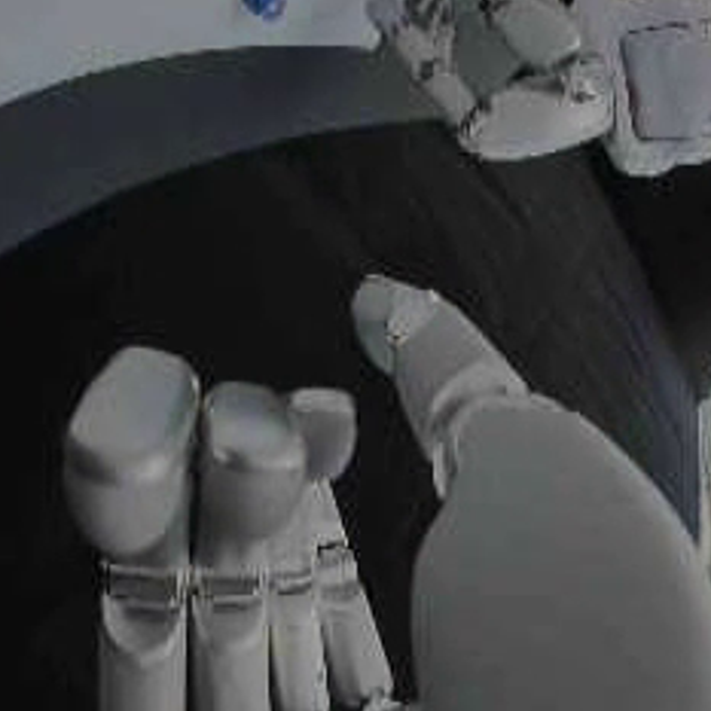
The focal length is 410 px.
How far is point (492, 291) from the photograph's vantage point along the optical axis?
1.114 m

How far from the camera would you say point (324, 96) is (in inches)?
15.87

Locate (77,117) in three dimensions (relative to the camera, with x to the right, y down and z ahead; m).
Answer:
(-0.172, -0.127, 0.217)

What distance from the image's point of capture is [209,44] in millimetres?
242

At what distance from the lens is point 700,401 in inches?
82.89

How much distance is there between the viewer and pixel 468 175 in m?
1.250

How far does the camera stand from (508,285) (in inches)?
45.98

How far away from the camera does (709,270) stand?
6.193ft

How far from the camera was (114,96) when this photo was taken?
0.228 metres

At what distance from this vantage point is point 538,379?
110.2 cm
